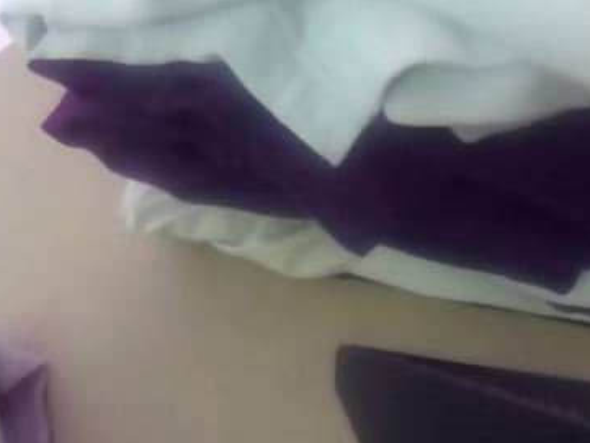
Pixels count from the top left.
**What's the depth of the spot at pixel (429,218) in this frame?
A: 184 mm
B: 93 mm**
A

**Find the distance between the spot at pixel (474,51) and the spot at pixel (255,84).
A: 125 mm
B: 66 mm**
B

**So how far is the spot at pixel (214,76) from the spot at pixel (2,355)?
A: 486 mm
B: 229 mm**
B

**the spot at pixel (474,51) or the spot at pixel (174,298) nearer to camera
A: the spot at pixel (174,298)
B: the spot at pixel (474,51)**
B

